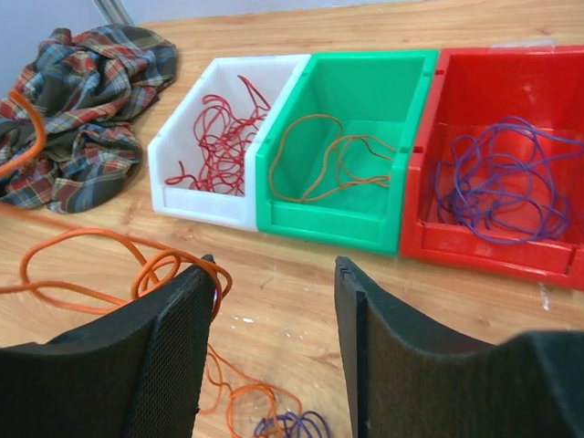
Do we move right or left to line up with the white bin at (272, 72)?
left

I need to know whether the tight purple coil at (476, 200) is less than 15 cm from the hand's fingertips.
no

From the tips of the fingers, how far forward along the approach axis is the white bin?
approx. 29.7 cm

